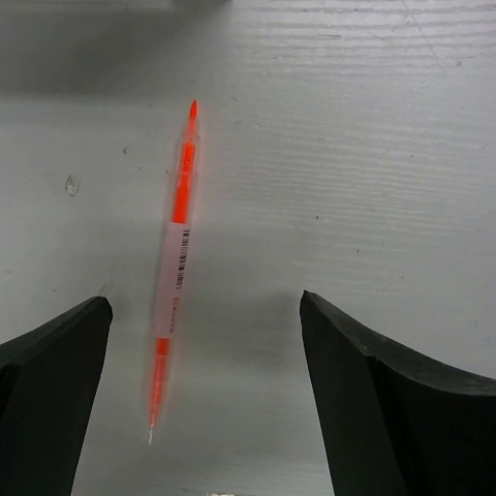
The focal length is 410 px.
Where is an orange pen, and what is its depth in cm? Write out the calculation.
Position in the image: (177, 235)
Edge pixels: (148, 432), (196, 101)
Apparent size = sqrt((196 - 148)^2 + (432 - 101)^2) = 334 px
Physical size: about 14.6 cm
Distance = focal length * physical size / apparent size = 410 * 14.6 / 334 = 17.9 cm
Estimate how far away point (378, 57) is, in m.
0.144
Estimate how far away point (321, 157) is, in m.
0.153
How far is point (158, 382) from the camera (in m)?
0.180
